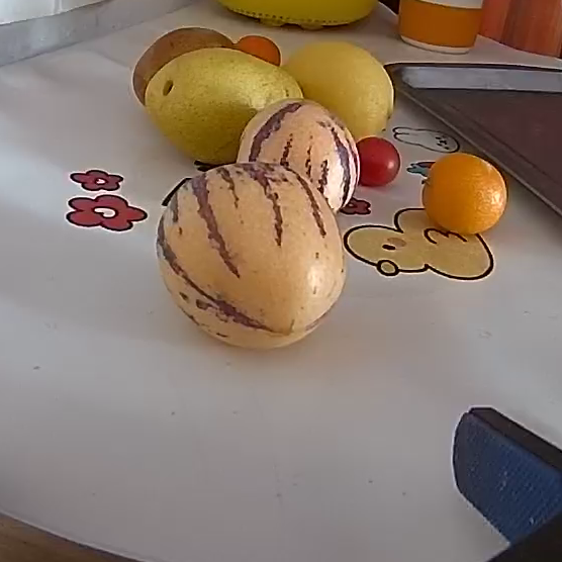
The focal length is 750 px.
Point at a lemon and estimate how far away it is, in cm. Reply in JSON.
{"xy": [346, 88], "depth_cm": 35.2}
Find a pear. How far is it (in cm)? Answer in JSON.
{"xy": [216, 103], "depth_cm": 31.6}
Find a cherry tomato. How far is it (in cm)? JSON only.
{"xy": [378, 161], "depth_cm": 33.3}
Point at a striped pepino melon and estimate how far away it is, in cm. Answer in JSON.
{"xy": [252, 255], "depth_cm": 19.1}
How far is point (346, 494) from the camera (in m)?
0.166
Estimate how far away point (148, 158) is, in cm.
34.4
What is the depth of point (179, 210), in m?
0.203
